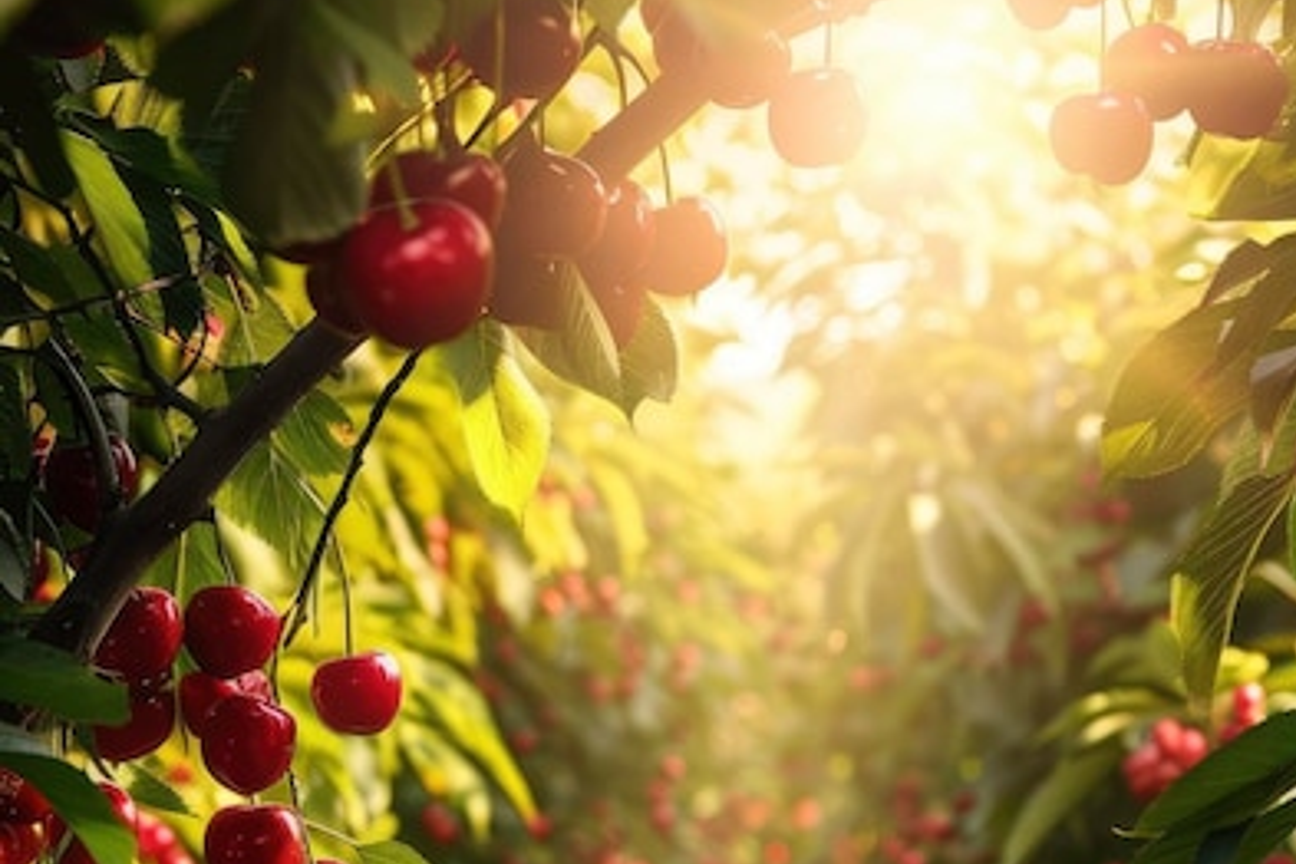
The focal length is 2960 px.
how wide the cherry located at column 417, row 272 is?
approx. 0.024 meters

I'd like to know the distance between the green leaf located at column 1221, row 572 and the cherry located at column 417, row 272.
approx. 0.222 meters

